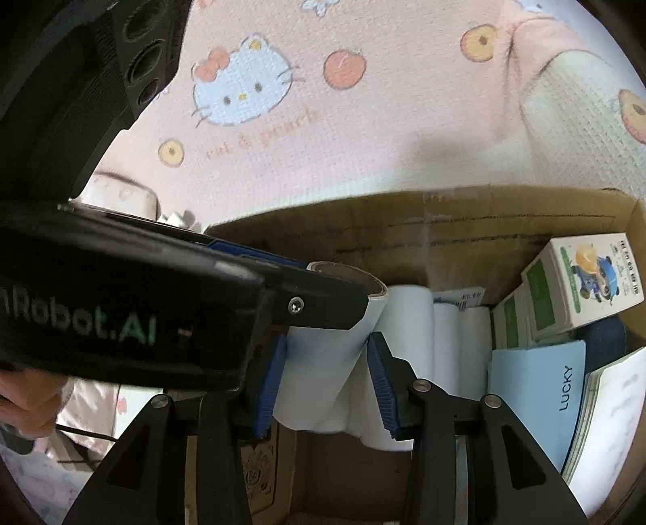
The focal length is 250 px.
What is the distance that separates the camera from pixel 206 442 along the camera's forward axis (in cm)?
4.7

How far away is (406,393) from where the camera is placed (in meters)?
0.074
